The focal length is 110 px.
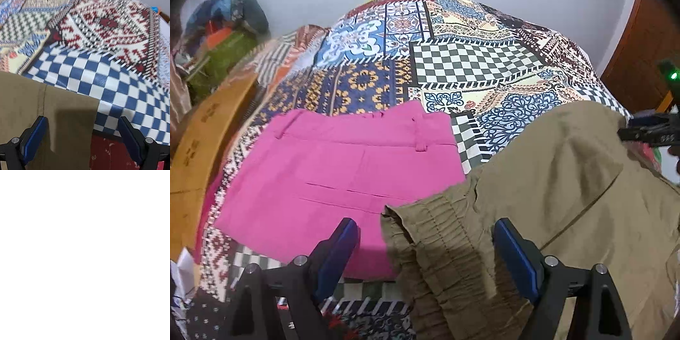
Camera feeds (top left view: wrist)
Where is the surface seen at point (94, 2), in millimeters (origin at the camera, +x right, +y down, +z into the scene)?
(26, -208, 221)

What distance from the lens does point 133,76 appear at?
0.155 metres

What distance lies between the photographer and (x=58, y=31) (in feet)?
0.597

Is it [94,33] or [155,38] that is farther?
[155,38]

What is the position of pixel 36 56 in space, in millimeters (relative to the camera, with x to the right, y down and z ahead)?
(-72, -43, 149)

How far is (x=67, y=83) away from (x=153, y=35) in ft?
0.765

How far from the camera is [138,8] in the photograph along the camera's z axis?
224mm

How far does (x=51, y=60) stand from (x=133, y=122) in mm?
146

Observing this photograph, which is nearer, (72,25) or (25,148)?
(25,148)

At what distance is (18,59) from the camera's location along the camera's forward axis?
14.5 cm

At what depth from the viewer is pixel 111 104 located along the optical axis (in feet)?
0.473

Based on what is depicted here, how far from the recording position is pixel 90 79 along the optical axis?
0.156 m

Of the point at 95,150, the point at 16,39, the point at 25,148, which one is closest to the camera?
the point at 25,148

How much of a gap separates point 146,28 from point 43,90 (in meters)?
0.260

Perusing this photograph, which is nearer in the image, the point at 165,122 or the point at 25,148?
the point at 25,148

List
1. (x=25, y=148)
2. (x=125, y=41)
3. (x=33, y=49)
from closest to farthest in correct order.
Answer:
(x=25, y=148) → (x=33, y=49) → (x=125, y=41)

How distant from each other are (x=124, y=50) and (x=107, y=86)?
0.076m

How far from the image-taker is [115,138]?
0.126 metres

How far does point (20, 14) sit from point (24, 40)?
0.222 metres

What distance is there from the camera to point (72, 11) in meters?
0.211

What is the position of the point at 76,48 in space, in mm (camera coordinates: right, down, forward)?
(-13, -60, 171)

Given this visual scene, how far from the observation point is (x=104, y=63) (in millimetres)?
160

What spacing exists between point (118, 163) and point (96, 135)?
2.12 inches
